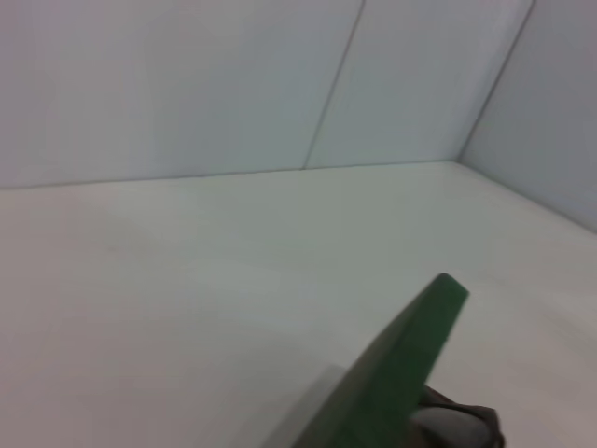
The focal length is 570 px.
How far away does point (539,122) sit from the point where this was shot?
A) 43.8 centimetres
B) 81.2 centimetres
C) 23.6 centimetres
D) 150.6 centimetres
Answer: B) 81.2 centimetres
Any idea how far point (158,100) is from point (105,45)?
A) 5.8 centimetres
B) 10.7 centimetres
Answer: A) 5.8 centimetres
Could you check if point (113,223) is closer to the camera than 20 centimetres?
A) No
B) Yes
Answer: A) No
